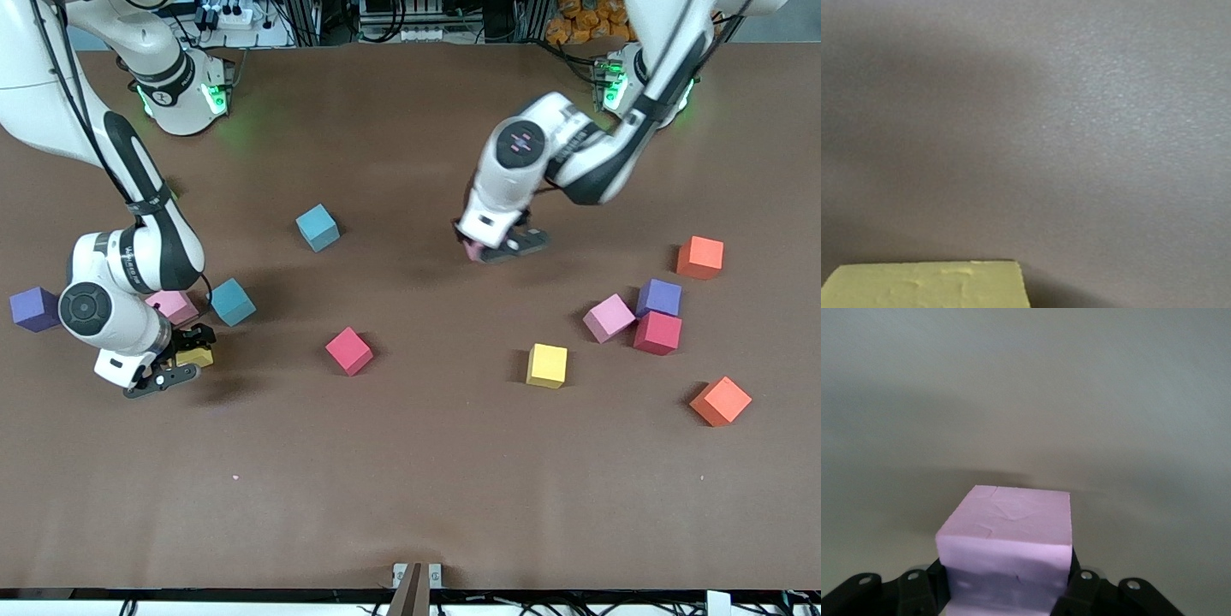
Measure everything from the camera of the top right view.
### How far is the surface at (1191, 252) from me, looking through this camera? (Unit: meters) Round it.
That's 0.16 meters.

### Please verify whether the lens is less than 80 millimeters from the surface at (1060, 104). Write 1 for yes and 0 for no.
0

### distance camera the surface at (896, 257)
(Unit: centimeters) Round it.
Roughly 15 centimeters from the viewpoint.

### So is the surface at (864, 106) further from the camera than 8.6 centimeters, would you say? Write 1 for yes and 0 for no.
1

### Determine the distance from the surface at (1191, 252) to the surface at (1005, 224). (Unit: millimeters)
roughly 64 millimeters

